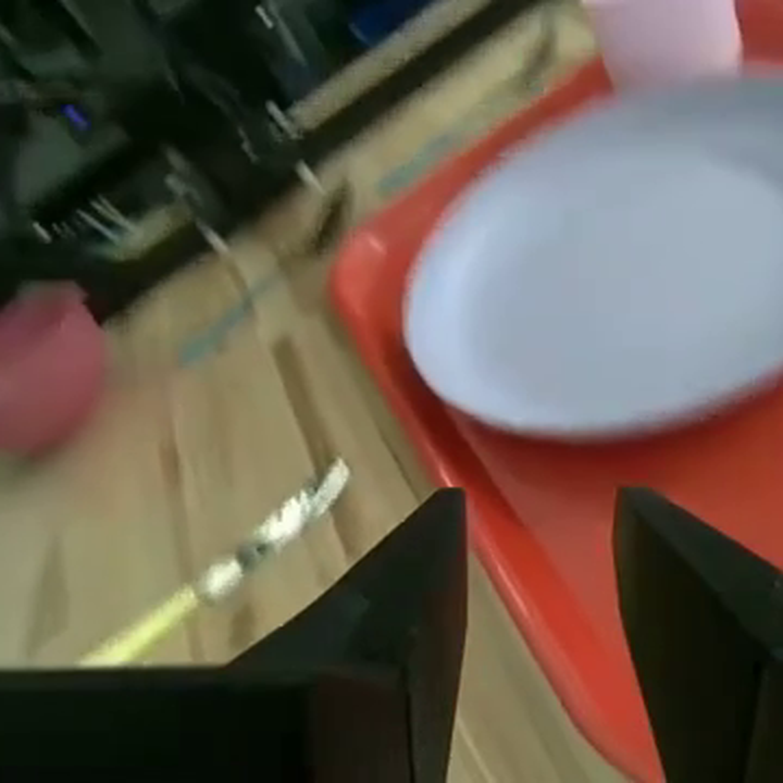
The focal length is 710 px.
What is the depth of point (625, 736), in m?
0.22
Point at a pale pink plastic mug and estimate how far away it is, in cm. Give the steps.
Pixel: (666, 40)
Edge pixels: (599, 45), (740, 45)
Size in pixels = 740 − 599 = 141 px
Real size ≈ 8.7 cm
Distance = focal length × real size ÷ size in pixels = 710 × 8.7 ÷ 141 = 43.8 cm
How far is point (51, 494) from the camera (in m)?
0.54
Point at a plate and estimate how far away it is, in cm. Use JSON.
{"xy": [657, 257], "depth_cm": 37.9}
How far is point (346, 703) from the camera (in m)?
0.04
